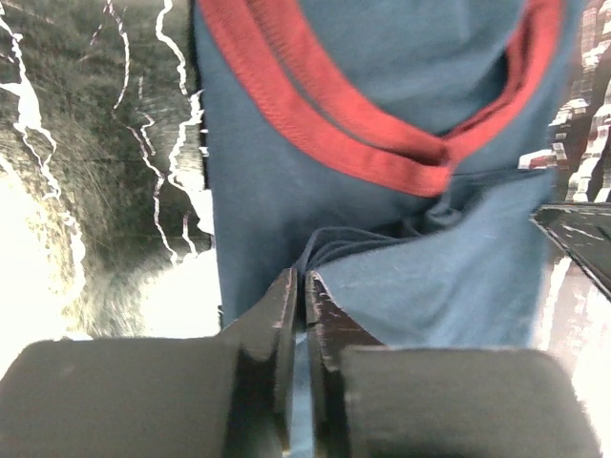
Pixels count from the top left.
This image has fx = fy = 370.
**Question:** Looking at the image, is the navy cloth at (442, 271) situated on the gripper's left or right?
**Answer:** Right

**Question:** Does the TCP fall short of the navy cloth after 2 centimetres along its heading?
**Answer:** Yes

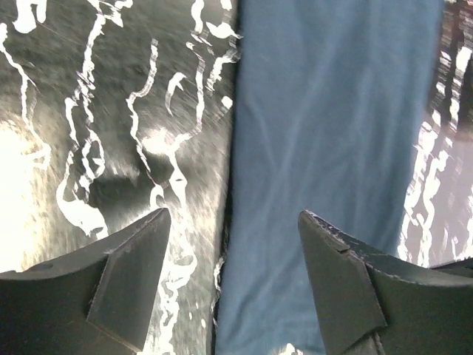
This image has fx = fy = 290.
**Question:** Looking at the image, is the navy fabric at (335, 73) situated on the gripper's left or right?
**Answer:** Right

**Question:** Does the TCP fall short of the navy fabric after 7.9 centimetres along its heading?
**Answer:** Yes

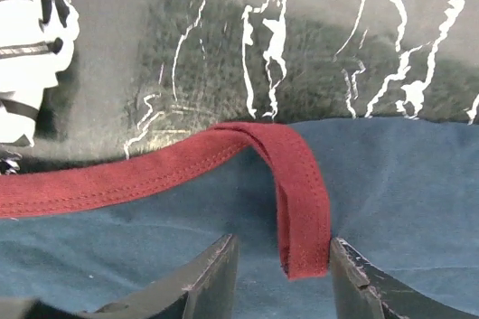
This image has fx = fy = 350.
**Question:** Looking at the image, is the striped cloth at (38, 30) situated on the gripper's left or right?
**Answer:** Left

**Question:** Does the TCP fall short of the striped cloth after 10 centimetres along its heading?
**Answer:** No

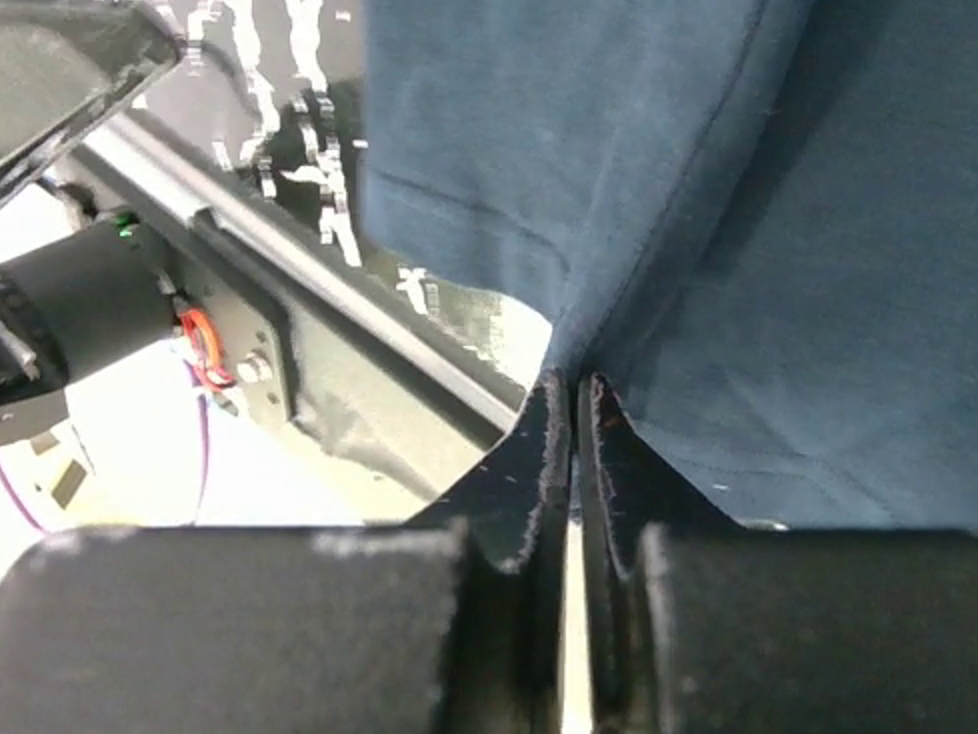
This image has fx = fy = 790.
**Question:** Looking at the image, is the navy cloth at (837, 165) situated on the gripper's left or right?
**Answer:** Right

